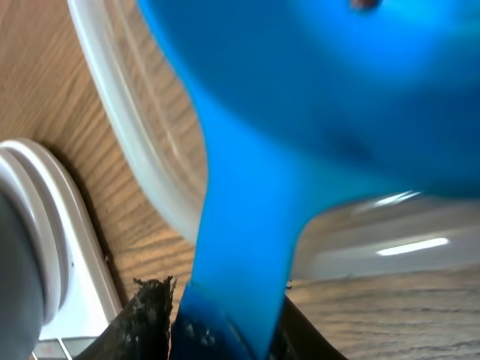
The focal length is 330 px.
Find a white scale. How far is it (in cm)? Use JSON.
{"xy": [17, 165], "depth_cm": 21.7}
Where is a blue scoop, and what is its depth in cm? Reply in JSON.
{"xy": [359, 105], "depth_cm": 10.3}
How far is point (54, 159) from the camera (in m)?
0.232
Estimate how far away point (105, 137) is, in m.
0.208
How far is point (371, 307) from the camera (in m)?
0.127
